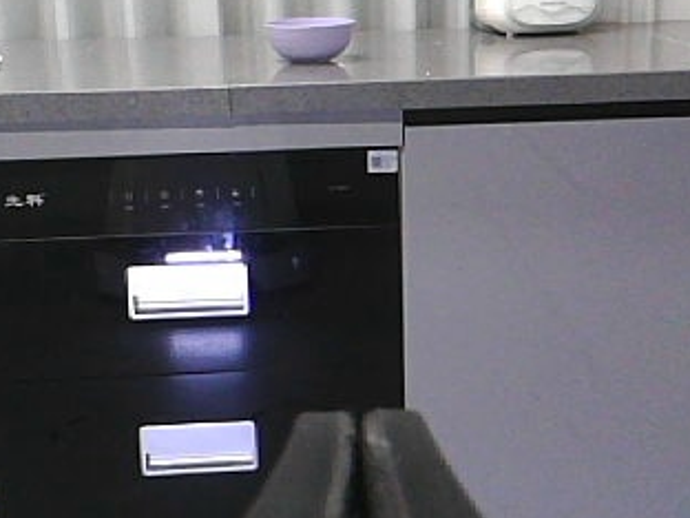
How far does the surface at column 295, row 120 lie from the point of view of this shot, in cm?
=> I'd estimate 142.1 centimetres.
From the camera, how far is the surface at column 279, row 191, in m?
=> 1.454 metres, roughly.
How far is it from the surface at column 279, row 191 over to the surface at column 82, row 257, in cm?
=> Estimated: 27.8 centimetres.
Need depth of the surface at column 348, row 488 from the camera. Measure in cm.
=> 9.8 centimetres from the camera.
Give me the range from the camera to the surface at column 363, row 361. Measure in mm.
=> The surface at column 363, row 361 sits about 1534 millimetres away.
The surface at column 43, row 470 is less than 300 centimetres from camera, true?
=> Yes.
